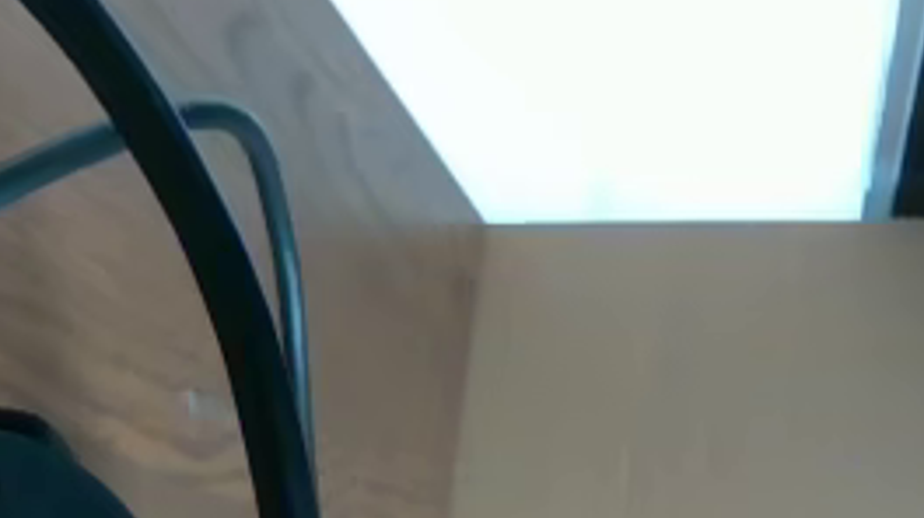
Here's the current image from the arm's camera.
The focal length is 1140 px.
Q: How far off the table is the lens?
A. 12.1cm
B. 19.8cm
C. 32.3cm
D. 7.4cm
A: C
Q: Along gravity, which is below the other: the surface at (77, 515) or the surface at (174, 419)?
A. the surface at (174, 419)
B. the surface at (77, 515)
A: A
